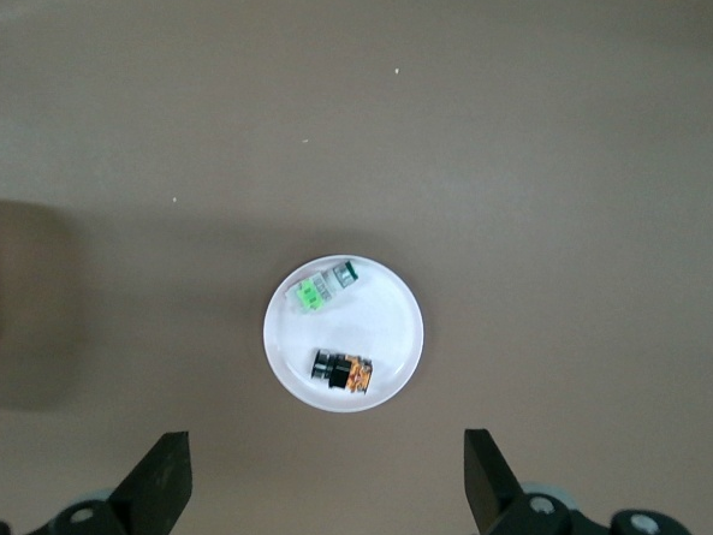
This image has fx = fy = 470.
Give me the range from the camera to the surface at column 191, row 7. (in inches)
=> 20.7
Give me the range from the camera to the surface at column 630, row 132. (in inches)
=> 20.6
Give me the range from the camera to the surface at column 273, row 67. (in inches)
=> 20.9
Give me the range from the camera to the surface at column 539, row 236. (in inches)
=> 21.2
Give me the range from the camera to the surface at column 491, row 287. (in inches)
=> 21.5
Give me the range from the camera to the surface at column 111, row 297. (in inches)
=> 22.1
